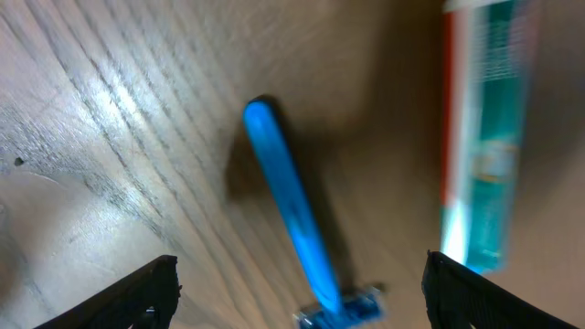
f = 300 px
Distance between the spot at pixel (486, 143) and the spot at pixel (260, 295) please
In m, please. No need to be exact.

The actual distance between the spot at pixel (486, 143) and the spot at pixel (260, 295) is close to 0.12 m.

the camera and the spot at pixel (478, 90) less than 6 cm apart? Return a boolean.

false

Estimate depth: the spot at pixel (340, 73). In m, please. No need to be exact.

The spot at pixel (340, 73) is at a depth of 0.11 m.

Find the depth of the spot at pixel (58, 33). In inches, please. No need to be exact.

The camera sees the spot at pixel (58, 33) at a depth of 4 in.

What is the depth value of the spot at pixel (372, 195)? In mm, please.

Relative to the camera, the spot at pixel (372, 195) sits at a depth of 129 mm.

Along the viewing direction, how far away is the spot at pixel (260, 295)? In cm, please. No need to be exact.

From the viewpoint of this photo, the spot at pixel (260, 295) is 14 cm away.

